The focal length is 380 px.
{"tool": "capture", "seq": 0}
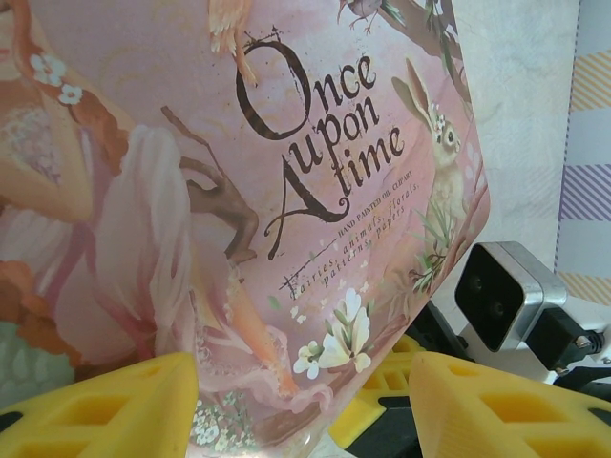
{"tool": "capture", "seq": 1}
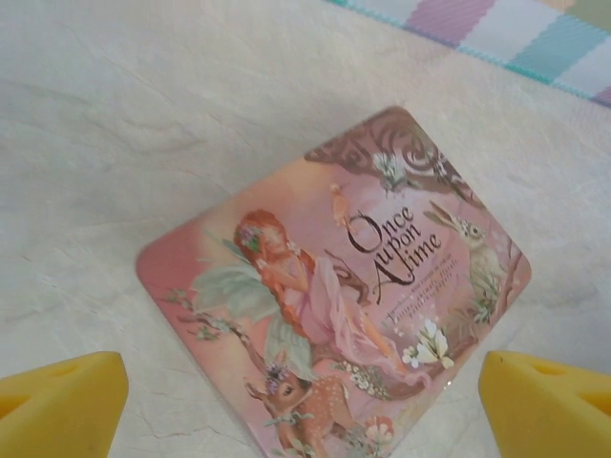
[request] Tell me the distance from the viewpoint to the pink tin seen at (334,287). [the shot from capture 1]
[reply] Roughly 236 mm
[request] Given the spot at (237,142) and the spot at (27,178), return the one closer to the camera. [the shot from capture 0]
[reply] The spot at (27,178)
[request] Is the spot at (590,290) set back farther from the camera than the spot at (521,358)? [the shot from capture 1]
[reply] Yes
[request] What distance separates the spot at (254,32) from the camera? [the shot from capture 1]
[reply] Roughly 399 mm
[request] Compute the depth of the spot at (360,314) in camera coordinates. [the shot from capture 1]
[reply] Roughly 236 mm
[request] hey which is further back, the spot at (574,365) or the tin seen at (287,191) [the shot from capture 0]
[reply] The spot at (574,365)
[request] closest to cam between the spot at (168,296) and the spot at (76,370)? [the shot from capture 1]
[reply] The spot at (76,370)
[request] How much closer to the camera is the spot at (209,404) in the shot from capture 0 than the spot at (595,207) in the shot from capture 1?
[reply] 390 mm
